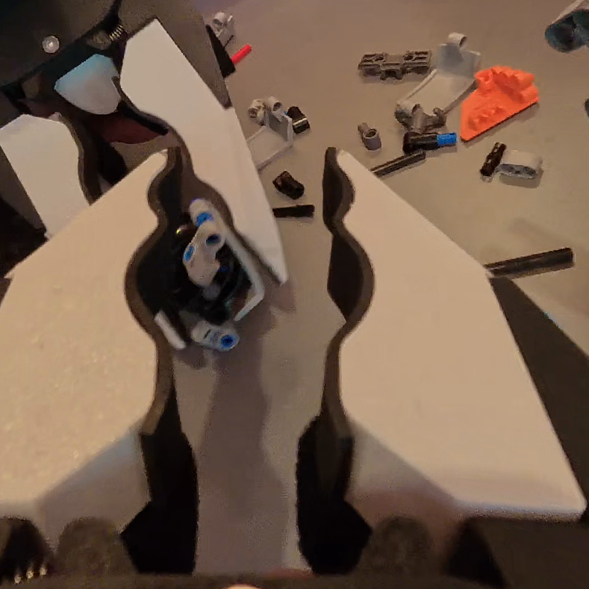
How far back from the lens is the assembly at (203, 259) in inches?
The camera is 7.7 inches from the assembly at (203, 259).
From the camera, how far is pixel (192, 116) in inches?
I'd say 7.9 inches.
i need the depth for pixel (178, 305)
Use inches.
The camera is 8.1 inches from pixel (178, 305).
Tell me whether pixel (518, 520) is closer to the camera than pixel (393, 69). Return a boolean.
True
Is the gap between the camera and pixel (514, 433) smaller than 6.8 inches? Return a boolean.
True
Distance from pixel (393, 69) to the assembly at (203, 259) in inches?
Estimated: 6.9 inches.
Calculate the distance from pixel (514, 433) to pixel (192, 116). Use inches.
My estimate is 6.3 inches.
